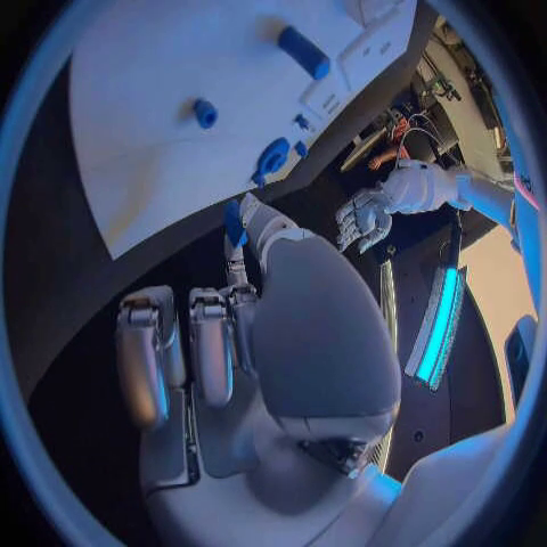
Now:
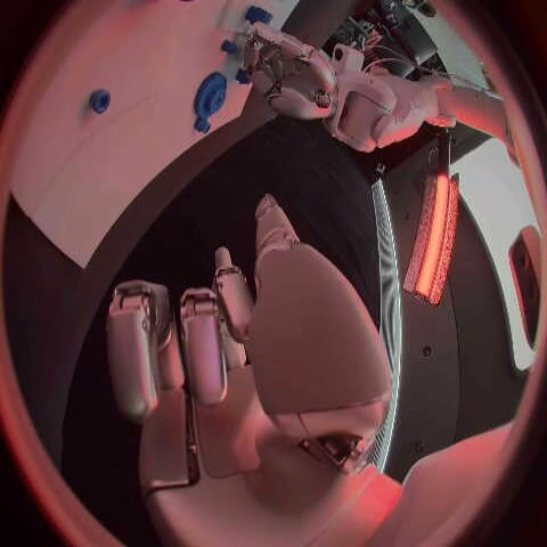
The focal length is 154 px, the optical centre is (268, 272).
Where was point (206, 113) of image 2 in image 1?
[266, 170]
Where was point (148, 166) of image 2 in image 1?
[205, 196]
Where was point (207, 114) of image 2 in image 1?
[267, 171]
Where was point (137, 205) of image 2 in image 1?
[181, 227]
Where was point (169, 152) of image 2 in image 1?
[225, 191]
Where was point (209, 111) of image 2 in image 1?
[269, 169]
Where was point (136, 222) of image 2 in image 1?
[173, 242]
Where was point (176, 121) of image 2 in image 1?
[242, 166]
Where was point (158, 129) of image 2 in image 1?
[227, 167]
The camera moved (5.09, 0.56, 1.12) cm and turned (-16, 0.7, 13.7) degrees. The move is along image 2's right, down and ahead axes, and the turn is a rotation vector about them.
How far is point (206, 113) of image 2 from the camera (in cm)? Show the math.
Match in image 1: (266, 170)
Lens distortion: too large to triangulate
Estimated depth ≈ 17.4 cm
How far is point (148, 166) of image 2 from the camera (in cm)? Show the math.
Match in image 1: (205, 196)
Lens distortion: too large to triangulate
Estimated depth ≈ 15.3 cm
